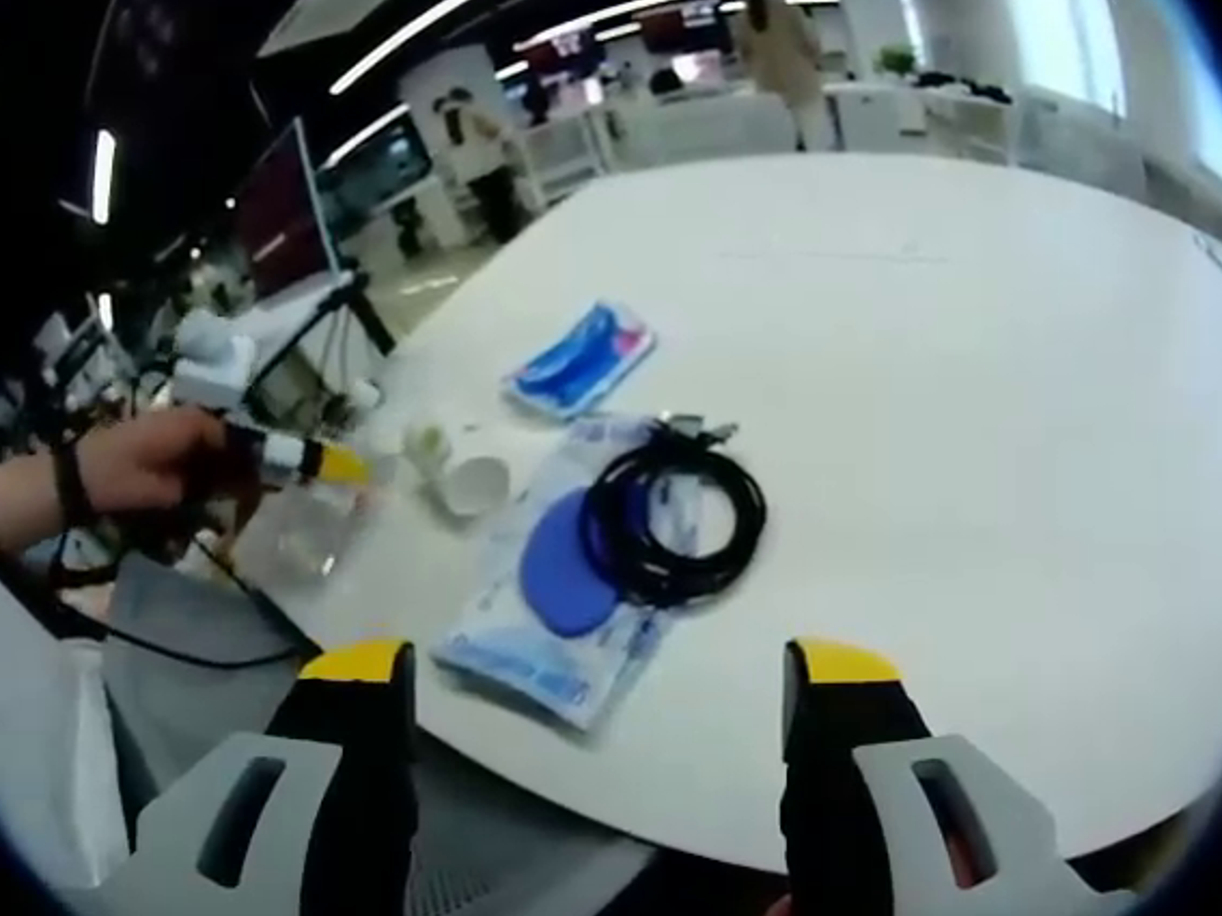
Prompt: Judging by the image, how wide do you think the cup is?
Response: roughly 2.1 inches

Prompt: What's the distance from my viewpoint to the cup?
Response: roughly 12.3 inches

